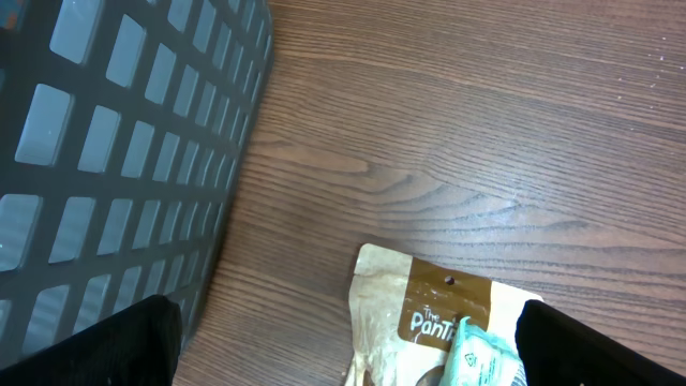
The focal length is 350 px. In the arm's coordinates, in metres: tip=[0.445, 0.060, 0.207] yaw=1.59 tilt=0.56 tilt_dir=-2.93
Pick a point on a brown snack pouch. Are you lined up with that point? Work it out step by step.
Brown snack pouch: pixel (430, 306)
Going straight down, the gripper lands at: (370, 256)
Offset right in the picture ≈ 0.047 m
Offset up in the picture ≈ -0.037 m
Picture right, in the arm's axes = (cos(yaw), sin(yaw)) = (cos(1.59), sin(1.59)) = (-0.019, 1.000)
Picture up, in the arm's axes = (-sin(yaw), cos(yaw)) = (-1.000, -0.019)
Move = offset right × picture right + offset up × picture up = 0.047 × (-0.019, 1.000) + (-0.037) × (-1.000, -0.019) = (0.036, 0.048) m
Goal = tip + move = (0.445, 0.060) + (0.036, 0.048) = (0.481, 0.108) m
Length of the move = √(0.036² + 0.048²) = 0.060 m
Lined up (within 0.02 m)? 0.060 ≥ 0.02, so no
